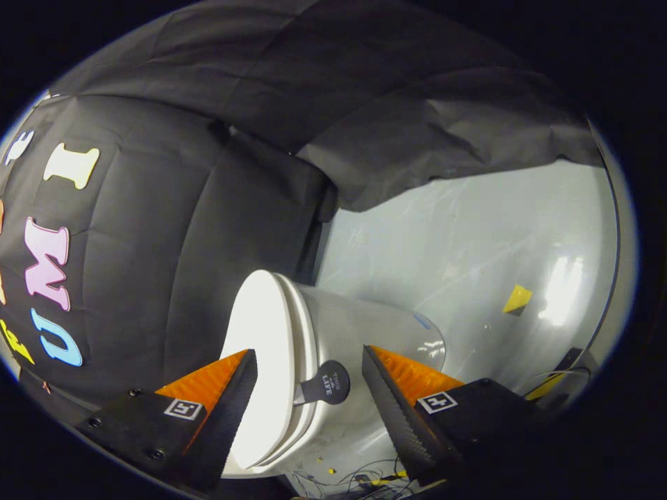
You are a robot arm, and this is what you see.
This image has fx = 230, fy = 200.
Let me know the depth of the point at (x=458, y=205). 0.408 meters
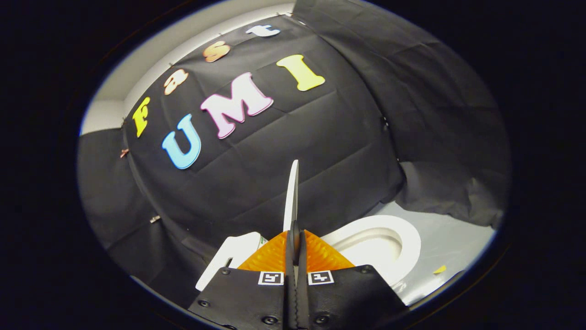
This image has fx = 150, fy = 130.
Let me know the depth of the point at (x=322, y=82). 0.650 meters
